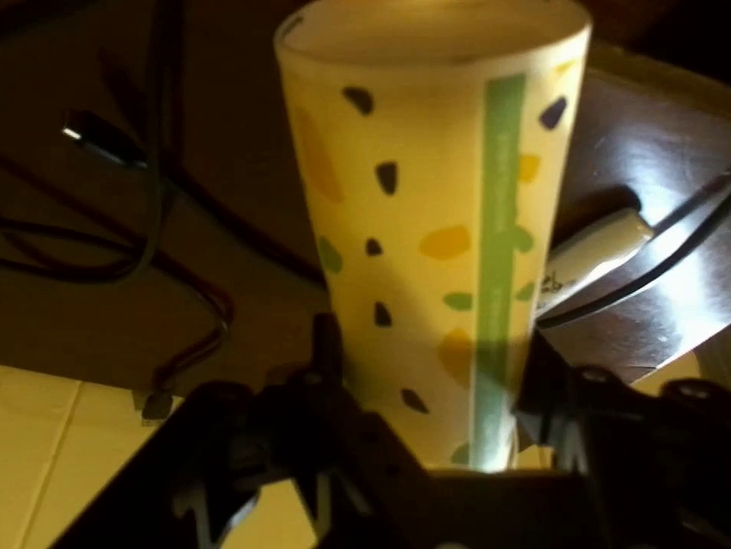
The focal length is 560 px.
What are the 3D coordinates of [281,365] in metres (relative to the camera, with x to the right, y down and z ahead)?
(-0.045, 0.049, 0.297)

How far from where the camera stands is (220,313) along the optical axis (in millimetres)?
258

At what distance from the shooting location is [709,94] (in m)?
0.16

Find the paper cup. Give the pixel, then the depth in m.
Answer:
(417,229), 0.107 m

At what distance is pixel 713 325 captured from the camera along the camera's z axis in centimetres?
25.0

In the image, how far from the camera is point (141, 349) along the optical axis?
290mm

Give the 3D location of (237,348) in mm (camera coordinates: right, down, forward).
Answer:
(-67, 38, 285)

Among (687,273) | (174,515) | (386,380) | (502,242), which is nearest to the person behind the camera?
(174,515)

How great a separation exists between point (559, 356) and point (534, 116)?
68mm

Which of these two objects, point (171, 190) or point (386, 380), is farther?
point (171, 190)

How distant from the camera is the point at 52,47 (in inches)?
6.13

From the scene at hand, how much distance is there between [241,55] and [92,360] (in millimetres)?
217

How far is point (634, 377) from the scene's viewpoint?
28.9 centimetres

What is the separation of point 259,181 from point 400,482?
0.13m

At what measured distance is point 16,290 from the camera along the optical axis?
250 millimetres

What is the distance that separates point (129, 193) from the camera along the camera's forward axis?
20.1 centimetres

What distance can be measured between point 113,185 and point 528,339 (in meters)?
0.15

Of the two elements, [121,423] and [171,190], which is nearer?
[171,190]
